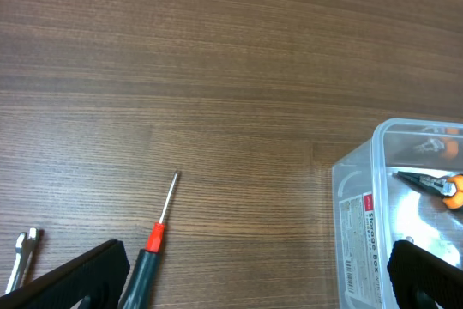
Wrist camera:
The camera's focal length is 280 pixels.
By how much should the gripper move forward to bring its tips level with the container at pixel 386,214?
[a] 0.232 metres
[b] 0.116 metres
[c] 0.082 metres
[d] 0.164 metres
c
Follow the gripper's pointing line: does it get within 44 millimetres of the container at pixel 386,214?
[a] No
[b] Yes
a
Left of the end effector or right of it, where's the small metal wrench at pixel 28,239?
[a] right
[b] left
b
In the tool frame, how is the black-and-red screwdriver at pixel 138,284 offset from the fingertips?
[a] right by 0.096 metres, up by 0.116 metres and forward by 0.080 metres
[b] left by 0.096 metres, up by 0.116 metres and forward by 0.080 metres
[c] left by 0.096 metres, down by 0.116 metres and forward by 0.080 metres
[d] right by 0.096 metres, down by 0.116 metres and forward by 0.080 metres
c
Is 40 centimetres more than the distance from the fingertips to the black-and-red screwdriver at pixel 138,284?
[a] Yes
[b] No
a
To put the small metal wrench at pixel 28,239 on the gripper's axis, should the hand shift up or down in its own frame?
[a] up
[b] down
b
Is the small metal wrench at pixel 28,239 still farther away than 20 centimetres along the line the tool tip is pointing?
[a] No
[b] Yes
a
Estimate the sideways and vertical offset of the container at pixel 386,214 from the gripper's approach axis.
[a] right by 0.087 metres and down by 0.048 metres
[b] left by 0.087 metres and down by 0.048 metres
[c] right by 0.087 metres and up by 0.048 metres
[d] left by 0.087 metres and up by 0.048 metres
a
